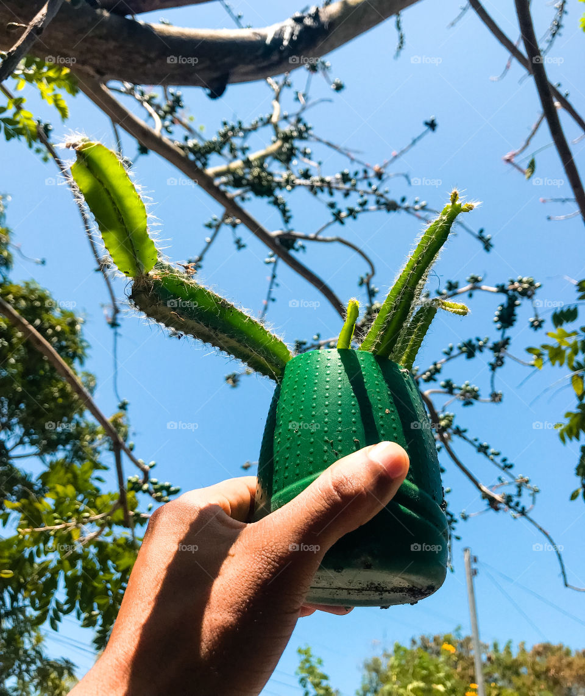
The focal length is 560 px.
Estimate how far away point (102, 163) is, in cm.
20.1
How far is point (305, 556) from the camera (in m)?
0.202
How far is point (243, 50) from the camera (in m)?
0.346
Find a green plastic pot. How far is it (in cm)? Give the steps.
Pixel: (337, 430)
Edges: (315, 351), (403, 603)
Size in pixels = sqrt((403 - 315)^2 + (603 - 351)^2) = 267 px
Actual size ≈ 11.5 cm
Distance = focal length * actual size / size in pixels = 560 * 11.5 / 267 = 24.1 cm
